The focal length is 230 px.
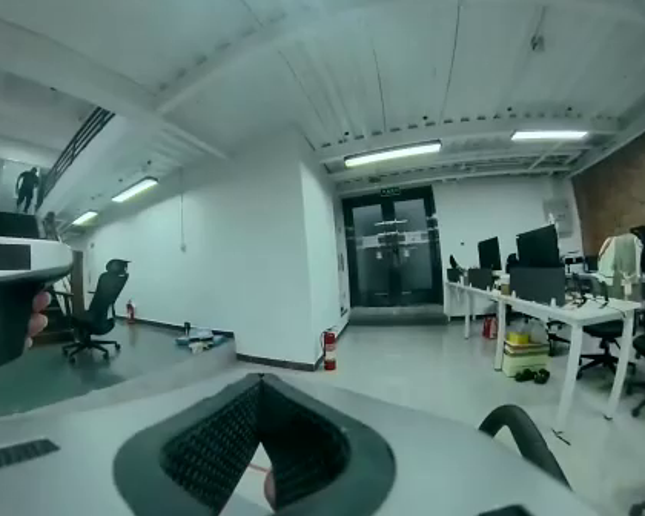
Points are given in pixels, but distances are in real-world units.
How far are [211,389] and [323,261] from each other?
195.8cm

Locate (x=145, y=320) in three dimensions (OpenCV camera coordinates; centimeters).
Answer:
(-297.4, 108.6, 314.0)

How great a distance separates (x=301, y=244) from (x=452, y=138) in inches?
95.80

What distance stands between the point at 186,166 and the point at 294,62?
226.1 cm

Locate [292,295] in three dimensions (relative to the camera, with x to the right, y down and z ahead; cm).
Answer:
(-31.7, 41.0, 248.7)

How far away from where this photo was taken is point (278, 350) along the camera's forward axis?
2.497 meters

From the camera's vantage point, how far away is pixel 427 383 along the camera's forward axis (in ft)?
6.580

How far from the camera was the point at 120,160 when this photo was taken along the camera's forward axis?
7.495 feet

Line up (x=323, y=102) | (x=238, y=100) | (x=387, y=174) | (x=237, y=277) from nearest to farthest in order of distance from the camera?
(x=238, y=100) < (x=323, y=102) < (x=237, y=277) < (x=387, y=174)

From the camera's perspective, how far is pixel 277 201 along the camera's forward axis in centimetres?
256.1

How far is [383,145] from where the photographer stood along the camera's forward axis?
117.26 inches

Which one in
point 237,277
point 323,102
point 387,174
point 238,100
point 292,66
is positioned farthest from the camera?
point 387,174

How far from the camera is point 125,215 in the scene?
10.995 feet

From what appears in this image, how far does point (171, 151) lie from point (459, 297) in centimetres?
518.0

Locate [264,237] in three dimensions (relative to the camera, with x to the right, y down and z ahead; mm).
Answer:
(-649, -239, 2580)

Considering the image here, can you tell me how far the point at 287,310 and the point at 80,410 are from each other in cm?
209.1

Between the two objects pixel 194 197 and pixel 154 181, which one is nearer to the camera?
pixel 154 181

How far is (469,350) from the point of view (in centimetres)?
267.5

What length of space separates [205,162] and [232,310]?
6.955ft

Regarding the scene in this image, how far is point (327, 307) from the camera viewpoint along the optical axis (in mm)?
3032

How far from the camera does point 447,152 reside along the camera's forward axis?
11.569 ft

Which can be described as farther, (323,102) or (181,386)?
(323,102)

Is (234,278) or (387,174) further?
(387,174)
